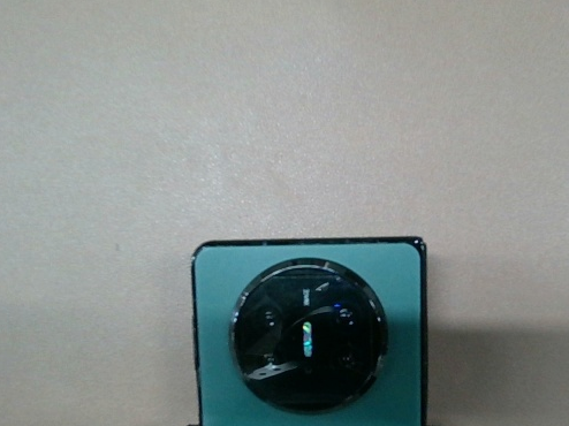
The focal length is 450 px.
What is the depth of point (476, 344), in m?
0.16
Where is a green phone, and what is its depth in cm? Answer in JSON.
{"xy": [310, 396], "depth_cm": 12.7}
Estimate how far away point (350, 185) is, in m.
0.16
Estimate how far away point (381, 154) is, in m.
0.16
